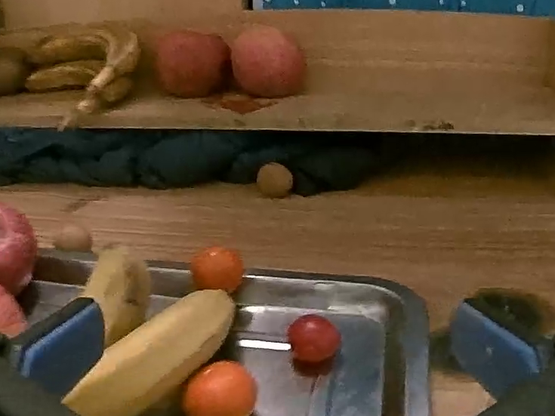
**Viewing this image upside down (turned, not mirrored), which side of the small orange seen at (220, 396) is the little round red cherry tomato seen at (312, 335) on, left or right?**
left

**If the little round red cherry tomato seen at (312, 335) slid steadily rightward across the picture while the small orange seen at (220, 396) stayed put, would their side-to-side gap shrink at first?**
no

